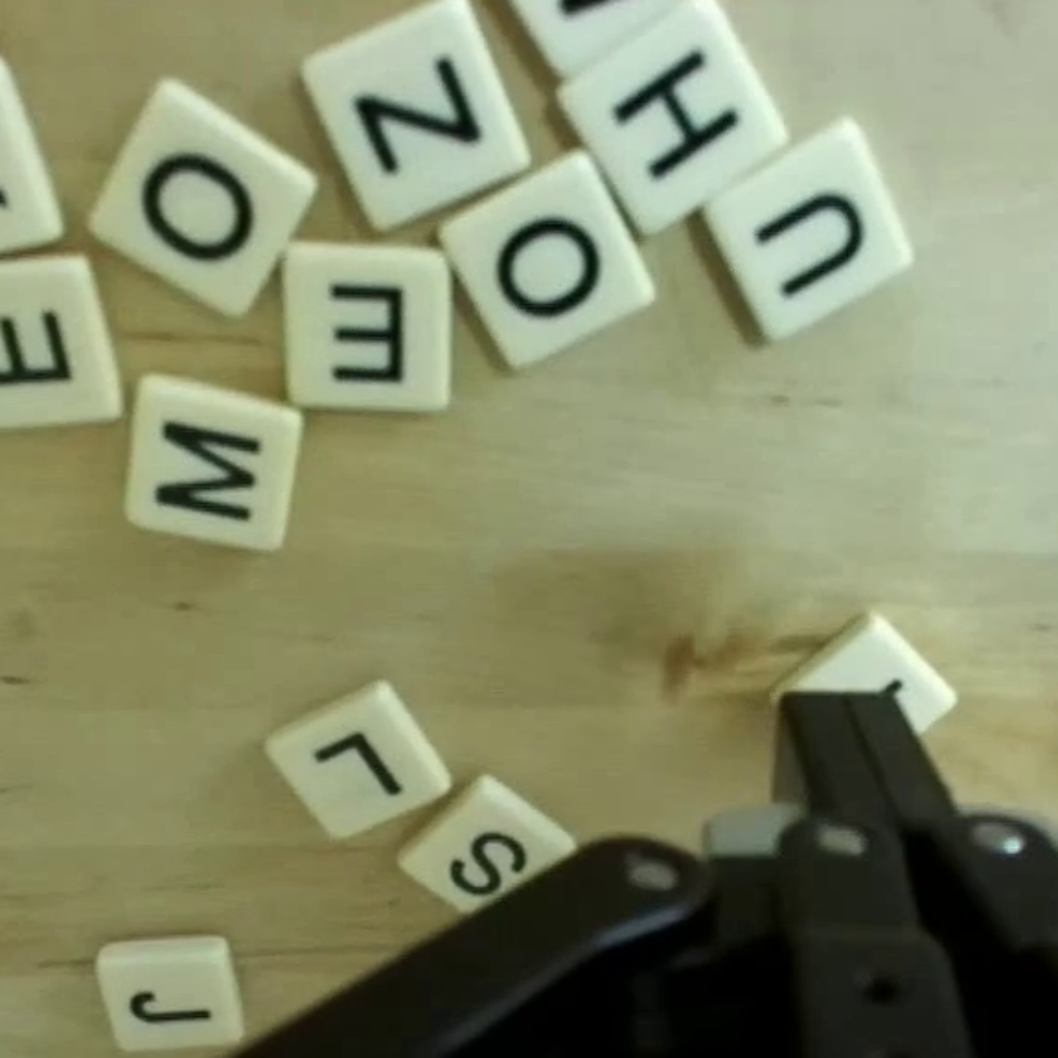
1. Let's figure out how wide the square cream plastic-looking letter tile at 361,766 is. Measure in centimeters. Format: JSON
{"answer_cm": 1.9}
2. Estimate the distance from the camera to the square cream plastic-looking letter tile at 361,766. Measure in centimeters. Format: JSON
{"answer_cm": 18.2}
